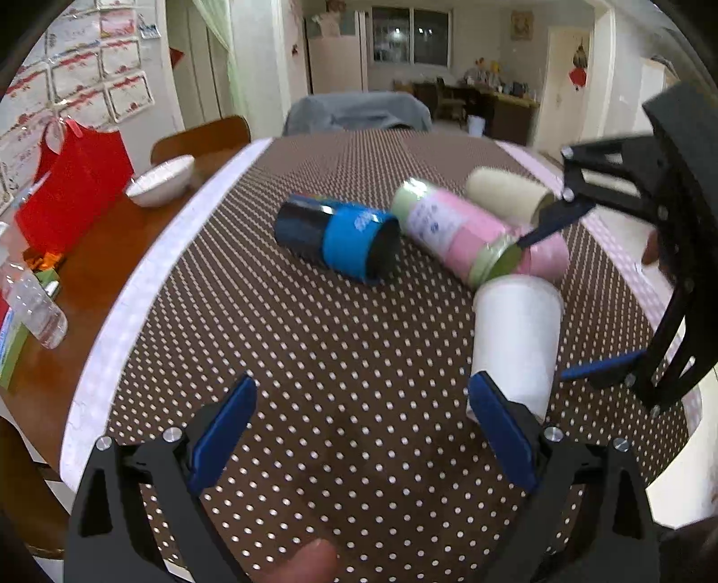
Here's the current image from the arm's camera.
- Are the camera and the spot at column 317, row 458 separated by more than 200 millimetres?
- nope
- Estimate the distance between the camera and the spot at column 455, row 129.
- From the viewpoint of this photo, the spot at column 455, row 129 is 3176 millimetres away.
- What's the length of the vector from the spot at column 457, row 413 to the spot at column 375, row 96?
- A string stretched from the spot at column 457, row 413 to the spot at column 375, row 96 would measure 972 millimetres.
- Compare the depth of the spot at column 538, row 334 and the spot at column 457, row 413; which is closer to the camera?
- Between the spot at column 457, row 413 and the spot at column 538, row 334, the nearer to the camera turns out to be the spot at column 538, row 334.
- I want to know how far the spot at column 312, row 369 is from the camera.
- The spot at column 312, row 369 is at a depth of 199 millimetres.
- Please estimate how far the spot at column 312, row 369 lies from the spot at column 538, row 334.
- The Euclidean distance from the spot at column 312, row 369 to the spot at column 538, row 334 measures 157 millimetres.
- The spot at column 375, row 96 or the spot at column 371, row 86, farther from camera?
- When the spot at column 375, row 96 and the spot at column 371, row 86 are compared by camera distance, the farther is the spot at column 371, row 86.
